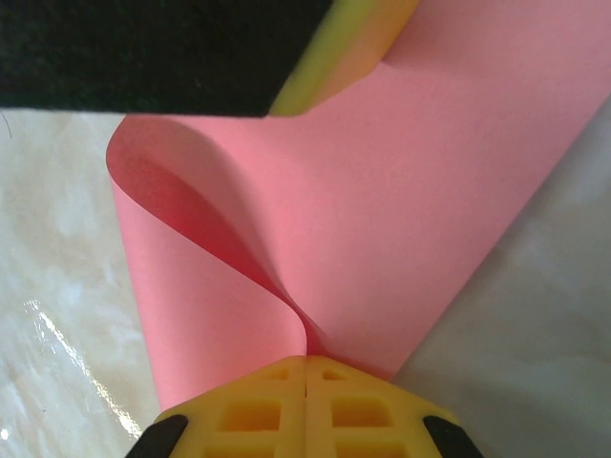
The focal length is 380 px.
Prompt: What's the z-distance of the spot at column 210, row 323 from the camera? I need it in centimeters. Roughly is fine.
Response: ~10 cm.

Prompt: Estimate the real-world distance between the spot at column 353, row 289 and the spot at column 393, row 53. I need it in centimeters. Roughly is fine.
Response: ~5 cm.

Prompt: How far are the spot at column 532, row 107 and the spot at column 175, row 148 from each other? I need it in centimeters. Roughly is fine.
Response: ~9 cm.

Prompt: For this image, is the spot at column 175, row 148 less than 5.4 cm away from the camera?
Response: Nope.

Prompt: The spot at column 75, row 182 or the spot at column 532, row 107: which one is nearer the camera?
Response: The spot at column 532, row 107.

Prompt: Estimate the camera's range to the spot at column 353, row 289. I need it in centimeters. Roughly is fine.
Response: ~9 cm.

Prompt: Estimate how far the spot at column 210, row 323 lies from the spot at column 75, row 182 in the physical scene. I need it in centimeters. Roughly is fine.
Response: ~7 cm.

